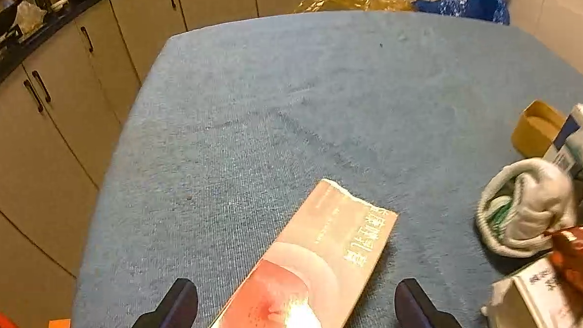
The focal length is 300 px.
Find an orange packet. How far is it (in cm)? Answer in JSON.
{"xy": [283, 319], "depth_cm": 11.6}
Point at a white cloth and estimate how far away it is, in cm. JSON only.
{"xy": [529, 199], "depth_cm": 11.7}
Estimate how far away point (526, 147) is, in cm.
19.7
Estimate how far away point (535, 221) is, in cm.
11.4
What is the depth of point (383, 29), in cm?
35.9
